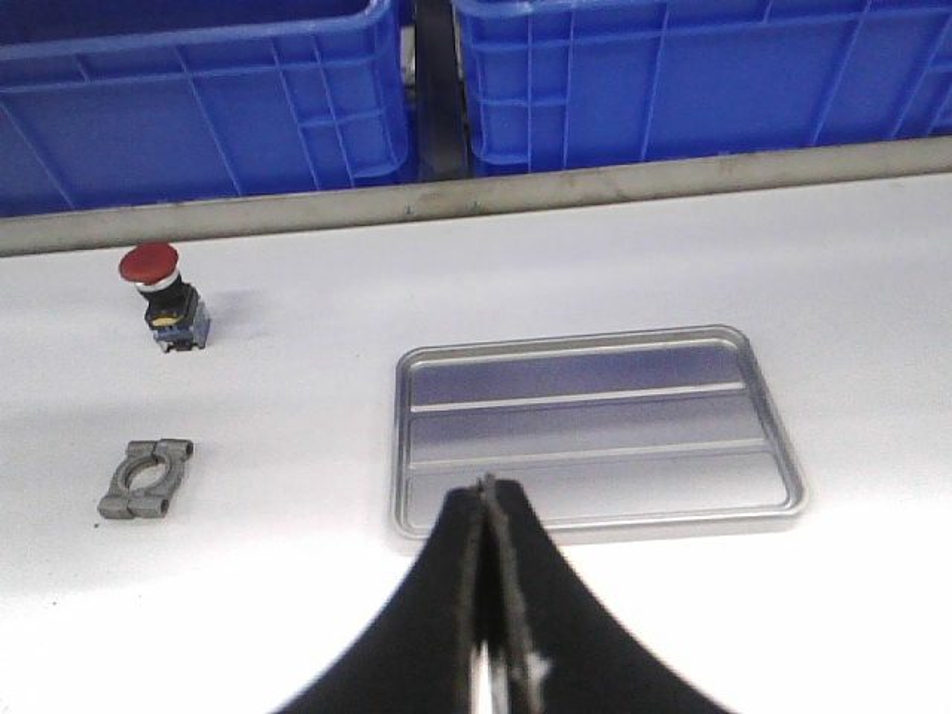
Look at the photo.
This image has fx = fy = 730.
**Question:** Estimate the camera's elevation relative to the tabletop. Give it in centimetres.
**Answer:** The lens's height over the tabletop is 37.9 cm.

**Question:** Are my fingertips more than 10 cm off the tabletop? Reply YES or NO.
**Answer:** YES

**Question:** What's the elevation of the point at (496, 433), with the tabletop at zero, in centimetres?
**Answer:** Relative to the tabletop, the height of the point at (496, 433) is 0.0 cm.

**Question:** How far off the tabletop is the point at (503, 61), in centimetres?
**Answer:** Relative to the tabletop, the height of the point at (503, 61) is 13.3 cm.

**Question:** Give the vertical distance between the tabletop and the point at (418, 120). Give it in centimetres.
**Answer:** Measured up from the tabletop, the point at (418, 120) is at 4.8 cm.

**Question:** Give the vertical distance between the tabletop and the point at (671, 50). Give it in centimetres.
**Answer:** Relative to the tabletop, the height of the point at (671, 50) is 12.8 cm.

